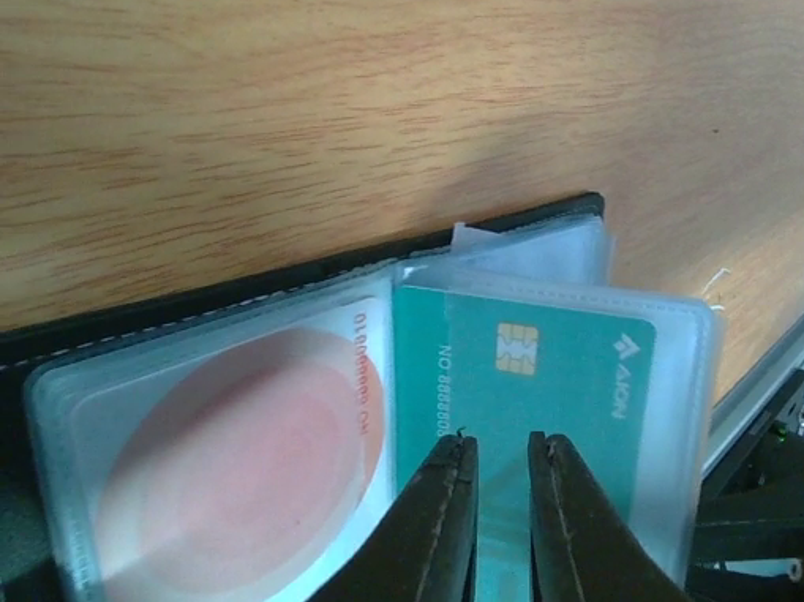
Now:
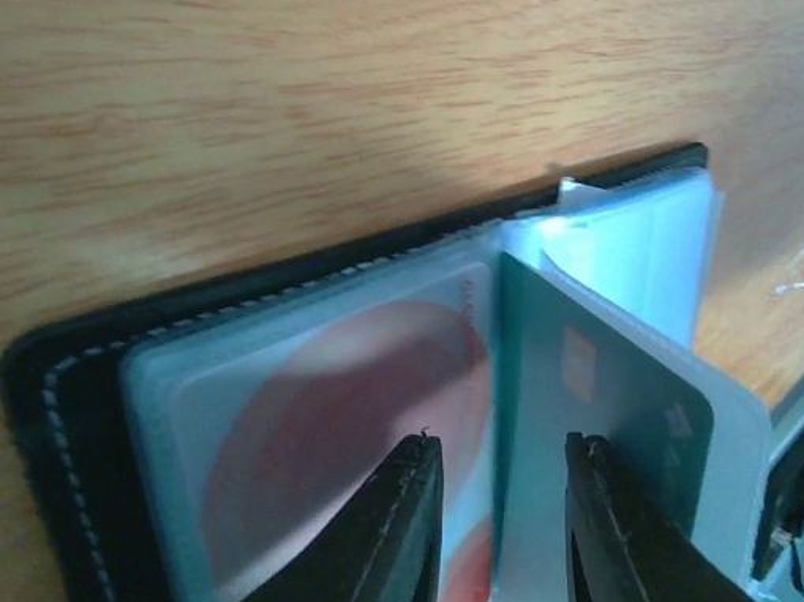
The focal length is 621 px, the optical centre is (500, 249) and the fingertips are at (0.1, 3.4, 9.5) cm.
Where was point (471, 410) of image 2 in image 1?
[366, 433]
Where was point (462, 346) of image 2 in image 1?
[356, 373]
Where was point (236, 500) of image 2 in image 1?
[133, 507]
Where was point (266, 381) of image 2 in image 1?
[164, 398]
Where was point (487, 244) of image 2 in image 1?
[381, 280]
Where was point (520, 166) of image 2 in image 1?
[413, 202]
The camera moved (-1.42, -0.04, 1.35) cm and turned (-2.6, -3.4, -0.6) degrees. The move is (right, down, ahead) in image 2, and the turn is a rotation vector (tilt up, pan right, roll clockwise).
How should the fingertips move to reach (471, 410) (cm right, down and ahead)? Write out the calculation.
Same point in image 1: (366, 433)
Lens distortion: small
Corrected for the turn = (366, 433) rotated by (2.6, 3.4, 0.6) degrees = (404, 400)
Disparity in x = 404 − 471 = -67 px
Pixels from centre = 404 − 500 = -96 px
Depth = (focal length × move right − pixels from centre × move ahead) ÷ disparity = (621 × (-1.42) − (-96) × 1.35) ÷ (-67) = (-881.82 − (-129.6)) ÷ (-67) = -752.22 ÷ (-67) = 11.2 cm
Right of the camera = (x − centre x) × depth ÷ focal length = (471 − 500) × 11.2 ÷ 621 = -0.5 cm
Down from the camera = (y − centre y) × depth ÷ focal length = (410 − 249) × 11.2 ÷ 621 = 2.9 cm
Offset = (right, down, depth) − fingertips = (-0.5, 2.9, 11.2) − (0.1, 3.4, 9.5) = (-0.6, -0.5, 1.7) cm
Between the fingers? no
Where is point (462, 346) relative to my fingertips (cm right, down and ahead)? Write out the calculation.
Same point in image 1: (356, 373)
Lens distortion: small
Corrected for the turn = (356, 373) rotated by (2.6, 3.4, 0.6) degrees = (394, 341)
Disparity in x = 394 − 462 = -68 px
Pixels from centre = 394 − 500 = -106 px
Depth = (focal length × move right − pixels from centre × move ahead) ÷ disparity = (621 × (-1.42) − (-106) × 1.35) ÷ (-68) = (-881.82 − (-143.1)) ÷ (-68) = -738.72 ÷ (-68) = 10.9 cm
Right of the camera = (x − centre x) × depth ÷ focal length = (462 − 500) × 10.9 ÷ 621 = -0.7 cm
Down from the camera = (y − centre y) × depth ÷ focal length = (346 − 249) × 10.9 ÷ 621 = 1.7 cm
Offset = (right, down, depth) − fingertips = (-0.7, 1.7, 10.9) − (0.1, 3.4, 9.5) = (-0.8, -1.7, 1.4) cm
Between the fingers? no
